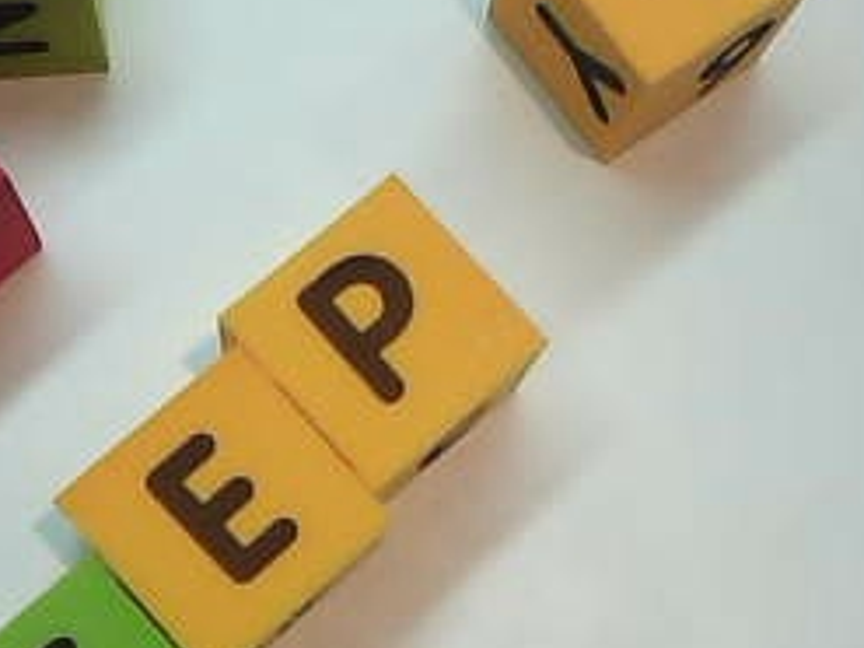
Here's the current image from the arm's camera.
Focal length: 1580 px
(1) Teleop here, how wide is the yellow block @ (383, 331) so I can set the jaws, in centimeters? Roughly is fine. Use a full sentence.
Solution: To fit around the yellow block @ (383, 331), the fingers should spread 5 centimeters.
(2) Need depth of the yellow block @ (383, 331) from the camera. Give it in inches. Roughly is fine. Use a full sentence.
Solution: The range from the camera to the yellow block @ (383, 331) is 13 inches.
